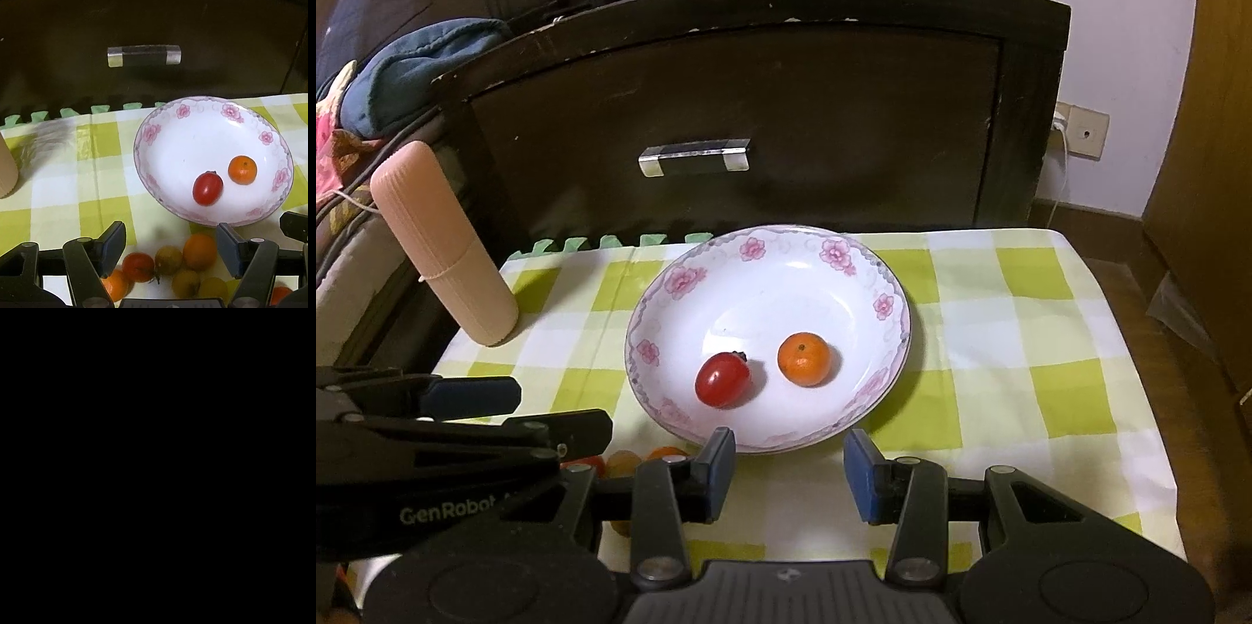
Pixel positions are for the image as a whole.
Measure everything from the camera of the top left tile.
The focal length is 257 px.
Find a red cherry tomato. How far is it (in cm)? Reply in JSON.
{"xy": [208, 187], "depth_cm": 24.8}
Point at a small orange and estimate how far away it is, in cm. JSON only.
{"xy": [242, 170], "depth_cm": 26.8}
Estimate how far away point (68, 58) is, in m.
0.278
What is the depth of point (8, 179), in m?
0.237
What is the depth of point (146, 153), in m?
0.277
